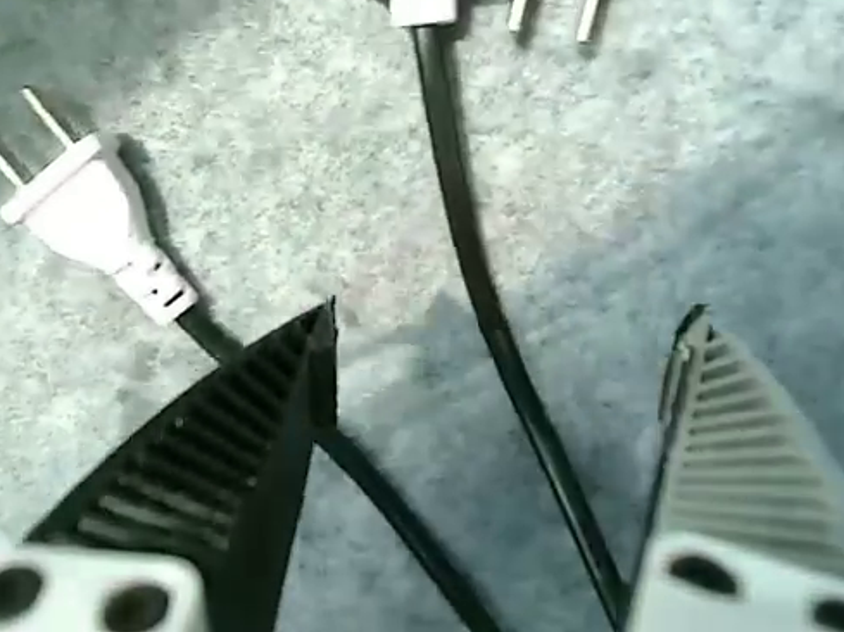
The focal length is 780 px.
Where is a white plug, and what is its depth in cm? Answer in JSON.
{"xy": [80, 206], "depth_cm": 15.1}
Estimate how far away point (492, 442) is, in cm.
16.0
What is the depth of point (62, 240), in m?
0.153
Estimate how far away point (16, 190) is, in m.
0.158
